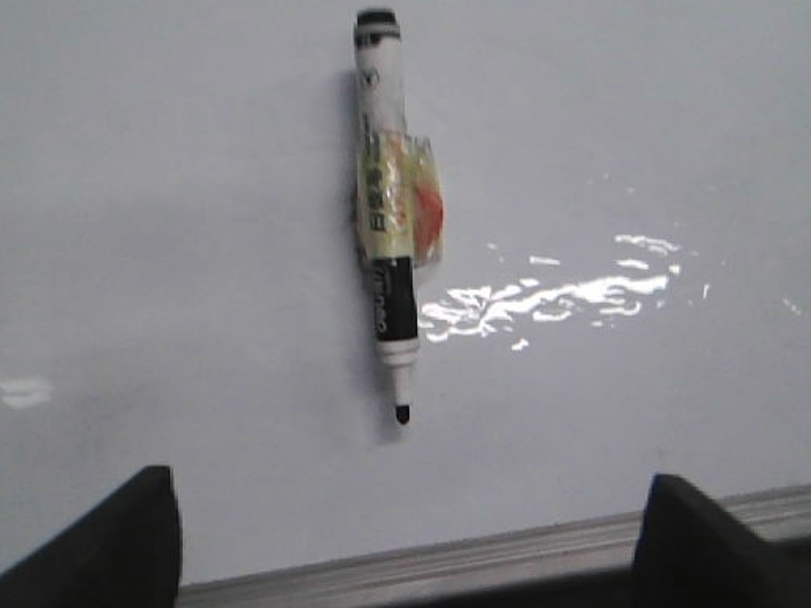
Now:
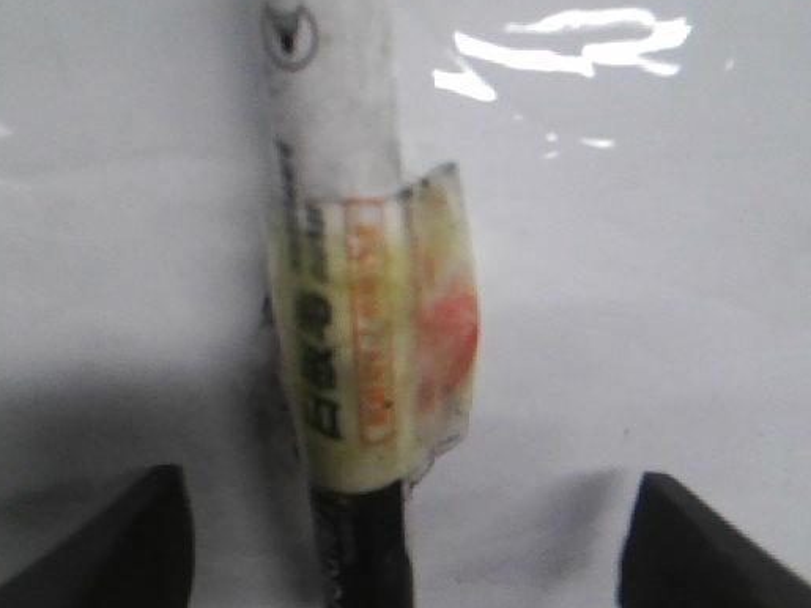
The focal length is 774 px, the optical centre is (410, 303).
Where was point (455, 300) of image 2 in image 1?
[432, 192]
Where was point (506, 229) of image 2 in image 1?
[451, 177]
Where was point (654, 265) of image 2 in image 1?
[517, 193]
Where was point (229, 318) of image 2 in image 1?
[334, 218]
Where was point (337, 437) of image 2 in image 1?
[384, 230]
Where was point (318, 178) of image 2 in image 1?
[377, 125]
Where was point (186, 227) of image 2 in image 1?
[319, 177]
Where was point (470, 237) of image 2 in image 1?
[436, 178]
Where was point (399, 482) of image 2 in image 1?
[409, 258]
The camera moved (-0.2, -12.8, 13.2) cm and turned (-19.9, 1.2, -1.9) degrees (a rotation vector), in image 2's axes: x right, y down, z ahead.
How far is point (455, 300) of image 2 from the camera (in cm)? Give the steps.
Match in image 1: (432, 192)
Lens distortion: small
With the camera's turn undone = (432, 192) rotated by (19.9, -1.2, 1.9) degrees = (426, -109)
Disparity in y = -109 - 300 = -409 px
Pixels from centre = -109 - 303 = -412 px
Depth = (focal length * move down - pixels from centre * move ahead) / disparity = (774 * (-12.8) - (-412) * 13.2) / (-409) = (-9907.2 - (-5438.4)) / (-409) = -4468.8 / (-409) = 10.9 cm
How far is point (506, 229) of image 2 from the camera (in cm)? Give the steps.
Match in image 1: (451, 177)
Lens distortion: small
With the camera's turn undone = (451, 177) rotated by (19.9, -1.2, 1.9) degrees = (448, -127)
Disparity in y = -127 - 229 = -356 px
Pixels from centre = -127 - 303 = -430 px
Depth = (focal length * move down - pixels from centre * move ahead) / disparity = (774 * (-12.8) - (-430) * 13.2) / (-356) = (-9907.2 - (-5676)) / (-356) = -4231.2 / (-356) = 11.9 cm
